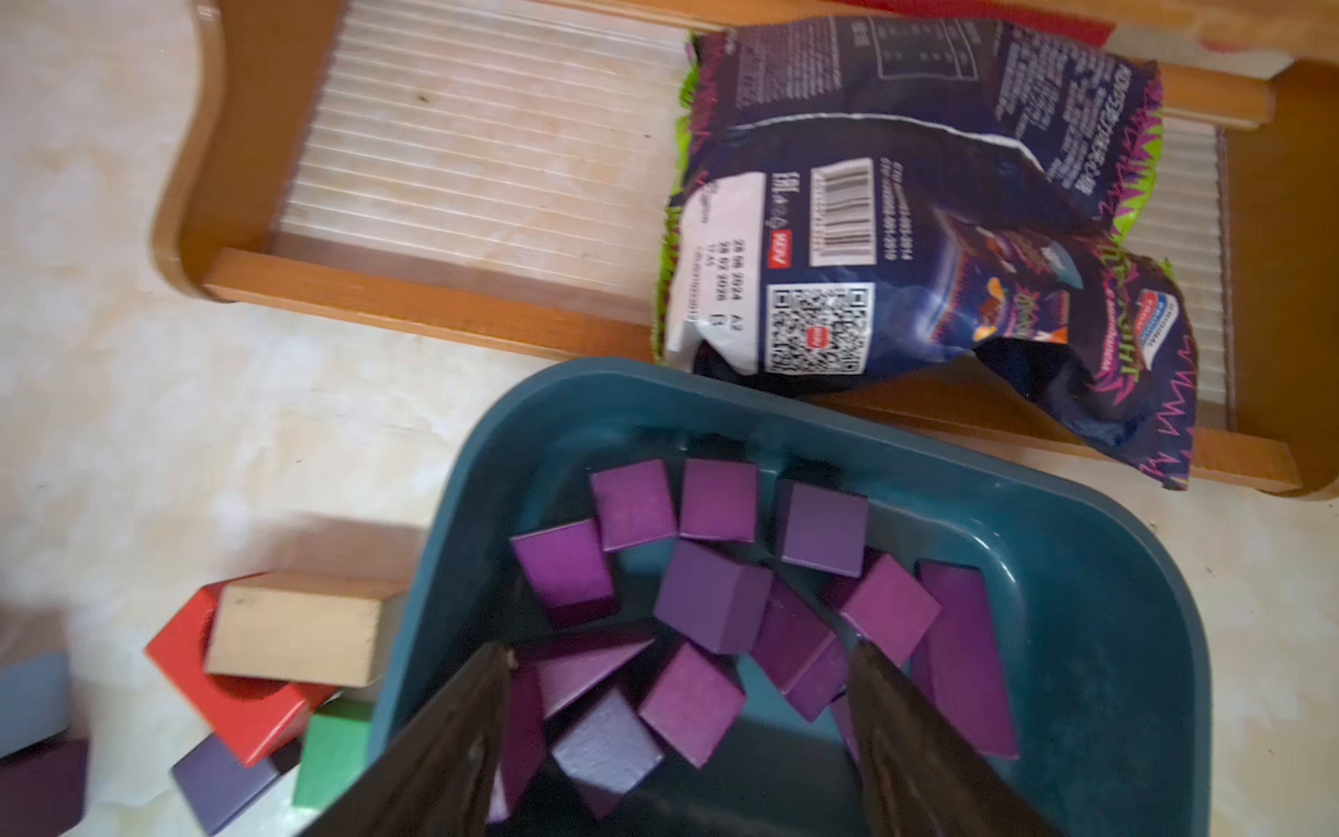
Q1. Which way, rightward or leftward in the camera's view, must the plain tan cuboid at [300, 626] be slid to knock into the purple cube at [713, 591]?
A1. Rightward.

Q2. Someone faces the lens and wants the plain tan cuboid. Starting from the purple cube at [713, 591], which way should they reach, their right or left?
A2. Right.

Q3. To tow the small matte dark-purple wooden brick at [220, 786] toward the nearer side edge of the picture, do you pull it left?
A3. Yes.

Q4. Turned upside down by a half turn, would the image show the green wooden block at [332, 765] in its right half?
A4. Yes.

